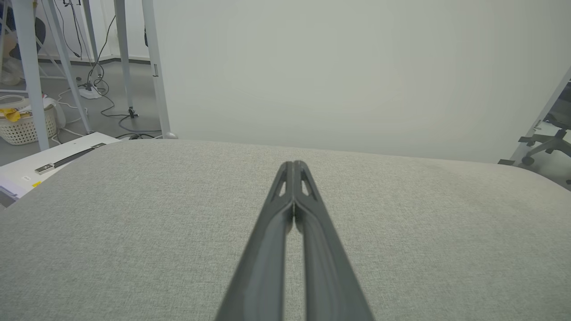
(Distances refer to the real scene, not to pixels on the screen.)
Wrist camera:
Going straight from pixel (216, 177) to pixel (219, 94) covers 352 mm.
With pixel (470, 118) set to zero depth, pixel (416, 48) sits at -85 mm.
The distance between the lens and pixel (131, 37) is 1981 mm.
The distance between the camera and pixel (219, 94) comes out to 599 mm.
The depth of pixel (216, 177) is 321 mm.
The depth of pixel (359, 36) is 519 mm.
